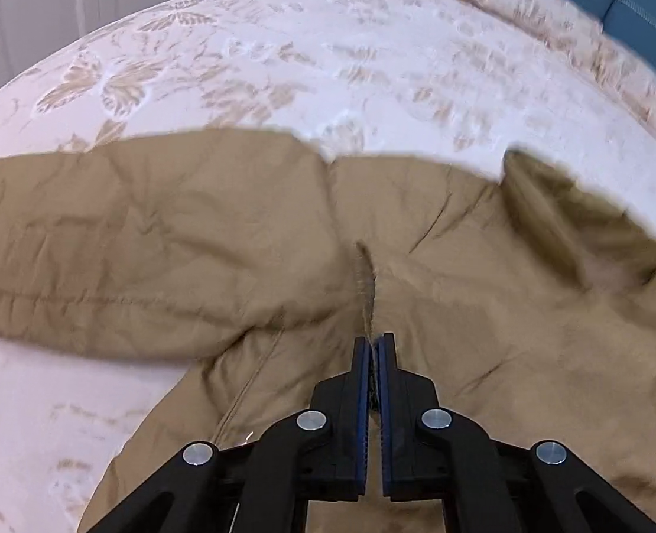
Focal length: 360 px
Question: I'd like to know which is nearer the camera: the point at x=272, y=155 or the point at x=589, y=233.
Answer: the point at x=272, y=155

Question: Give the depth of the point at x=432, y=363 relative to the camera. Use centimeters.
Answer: 19.2 cm

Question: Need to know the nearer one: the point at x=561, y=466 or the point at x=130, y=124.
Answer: the point at x=561, y=466

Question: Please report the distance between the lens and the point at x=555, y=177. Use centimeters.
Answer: 27.0 cm

